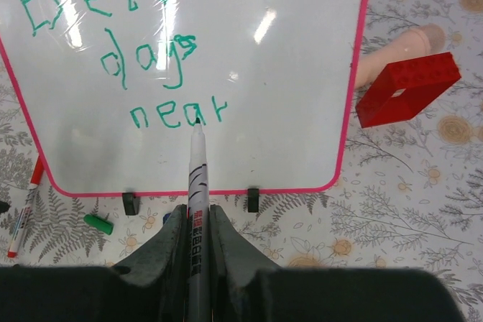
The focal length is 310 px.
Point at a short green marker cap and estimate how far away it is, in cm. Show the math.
Pixel: (93, 221)
Edge pixels: (84, 216), (112, 230)
Size in pixels = √((112 − 84)² + (230 − 216)²) = 31 px
Physical size ≈ 4.2 cm
Depth = focal length × physical size ÷ size in pixels = 310 × 4.2 ÷ 31 = 42.0 cm
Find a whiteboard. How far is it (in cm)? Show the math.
Pixel: (126, 66)
Edge pixels: (19, 97), (351, 97)
Size in pixels = 351 − 19 = 332 px
Physical size ≈ 34.6 cm
Depth = focal length × physical size ÷ size in pixels = 310 × 34.6 ÷ 332 = 32.3 cm
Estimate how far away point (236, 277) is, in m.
0.069
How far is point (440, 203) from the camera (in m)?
0.366
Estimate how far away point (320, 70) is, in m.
0.292
